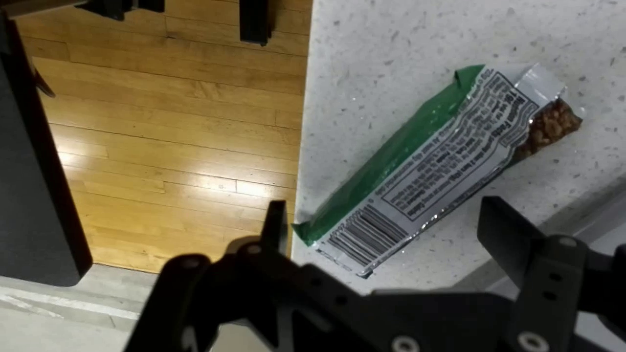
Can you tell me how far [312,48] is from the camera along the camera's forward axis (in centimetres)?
15.0

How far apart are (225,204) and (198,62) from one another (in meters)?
0.53

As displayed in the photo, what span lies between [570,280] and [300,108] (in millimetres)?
1045

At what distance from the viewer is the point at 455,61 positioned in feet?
0.48

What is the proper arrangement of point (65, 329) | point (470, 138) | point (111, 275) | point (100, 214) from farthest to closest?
point (65, 329)
point (111, 275)
point (100, 214)
point (470, 138)

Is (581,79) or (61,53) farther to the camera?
(61,53)

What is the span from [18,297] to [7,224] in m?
2.21

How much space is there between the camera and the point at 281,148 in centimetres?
119.0

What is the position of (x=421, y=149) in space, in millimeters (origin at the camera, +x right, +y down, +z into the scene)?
(42, -9, 144)

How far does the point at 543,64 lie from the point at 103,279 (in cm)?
197.7

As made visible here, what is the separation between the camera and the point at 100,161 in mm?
1320

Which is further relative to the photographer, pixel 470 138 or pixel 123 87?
pixel 123 87

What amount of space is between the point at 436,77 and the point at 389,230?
0.07 meters

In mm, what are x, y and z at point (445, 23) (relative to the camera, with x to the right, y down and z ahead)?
(50, -58, 139)

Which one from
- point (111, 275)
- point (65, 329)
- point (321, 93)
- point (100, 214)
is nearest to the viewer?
point (321, 93)

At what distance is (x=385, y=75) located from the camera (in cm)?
15.2

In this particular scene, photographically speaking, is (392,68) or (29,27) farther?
(29,27)

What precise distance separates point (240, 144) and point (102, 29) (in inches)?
20.35

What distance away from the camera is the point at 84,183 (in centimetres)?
139.1

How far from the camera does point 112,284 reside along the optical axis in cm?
170.6

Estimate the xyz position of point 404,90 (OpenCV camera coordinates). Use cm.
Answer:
(3.8, -3.5, 15.5)

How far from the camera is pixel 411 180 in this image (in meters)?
0.15

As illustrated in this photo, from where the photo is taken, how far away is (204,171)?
4.211 ft
